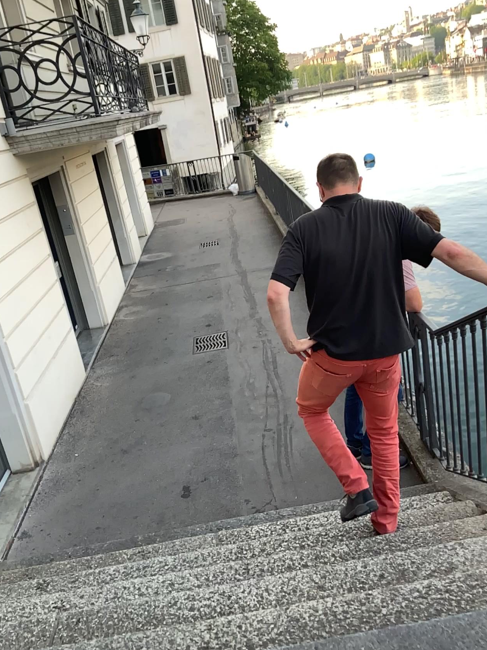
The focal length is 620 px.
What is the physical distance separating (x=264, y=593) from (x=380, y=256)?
4.33ft

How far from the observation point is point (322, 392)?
108 inches

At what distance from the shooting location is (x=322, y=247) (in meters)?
2.43

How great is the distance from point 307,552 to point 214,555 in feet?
1.68

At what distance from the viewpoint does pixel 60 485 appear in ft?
15.8

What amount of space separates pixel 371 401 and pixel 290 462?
203cm

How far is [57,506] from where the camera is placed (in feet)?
14.8

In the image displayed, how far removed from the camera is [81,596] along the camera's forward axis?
2.60 metres

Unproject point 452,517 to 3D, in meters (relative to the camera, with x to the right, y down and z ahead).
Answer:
(0.95, 0.87, 2.81)

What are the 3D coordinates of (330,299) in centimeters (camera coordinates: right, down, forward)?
(35, -10, 250)

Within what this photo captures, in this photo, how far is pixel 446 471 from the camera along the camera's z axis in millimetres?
3564

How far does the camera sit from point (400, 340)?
2572 mm

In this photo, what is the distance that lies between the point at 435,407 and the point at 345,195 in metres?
1.85

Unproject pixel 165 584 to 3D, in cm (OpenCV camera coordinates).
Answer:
(-32, 107, 259)

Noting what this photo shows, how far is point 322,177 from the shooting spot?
8.39ft

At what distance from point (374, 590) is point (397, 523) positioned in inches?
31.8

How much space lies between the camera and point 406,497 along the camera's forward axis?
11.0 ft
